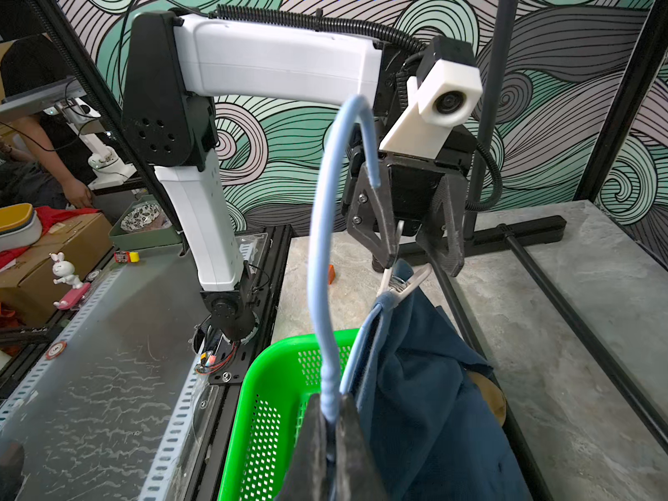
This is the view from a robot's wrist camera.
What is the true 3D distance from the spot at pixel (26, 430) to the spot at pixel (241, 453)? roughly 47 cm
What is the true 3D distance from the spot at pixel (109, 222) to the spot at pixel (552, 414)? roughly 148 cm
What is the true 3D distance from the spot at pixel (29, 479) to the spot at pixel (580, 414)? roughly 81 cm
Need the closer of the spot at pixel (26, 430) and the spot at pixel (580, 414) to the camera. the spot at pixel (580, 414)
In this picture, how far from the camera is the spot at pixel (166, 41)? roughly 23 cm
Can you tell how far the spot at pixel (29, 479) is from the camera? roughly 43 cm
From the camera, how far is the spot at pixel (241, 453)? roughly 33 cm
